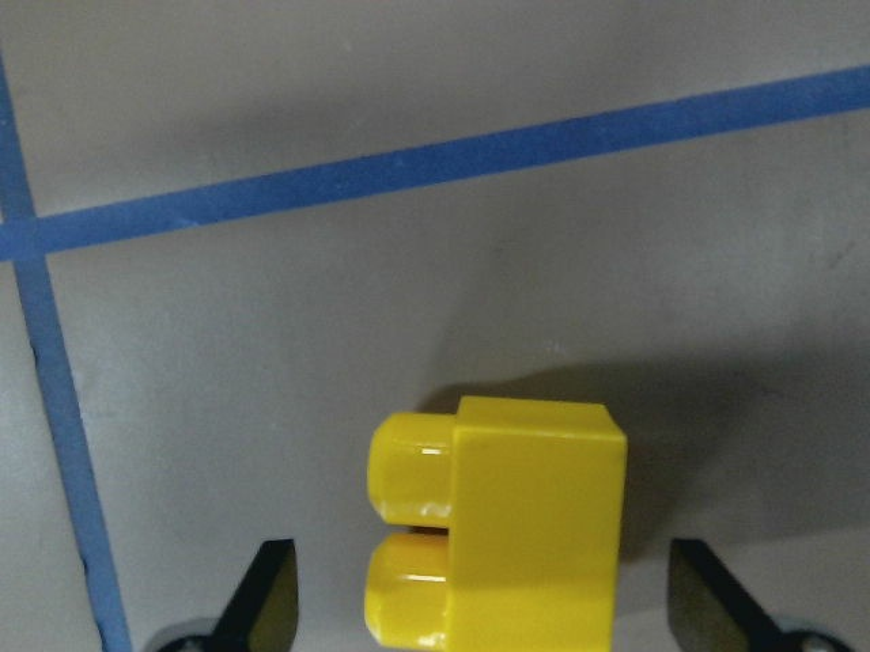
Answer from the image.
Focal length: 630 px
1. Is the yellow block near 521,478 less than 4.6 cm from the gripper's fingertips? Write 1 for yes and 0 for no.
1
